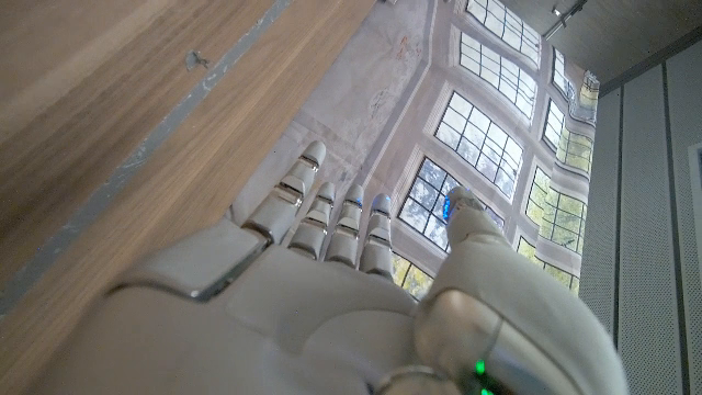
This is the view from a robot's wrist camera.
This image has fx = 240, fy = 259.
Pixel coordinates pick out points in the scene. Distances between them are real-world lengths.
est. distance the spot at pixel (614, 87) to the spot at pixel (417, 147)	2.321m.
viewer distance to the spot at pixel (626, 209)	1.264m.
the spot at pixel (548, 67) observed depth	0.882m.
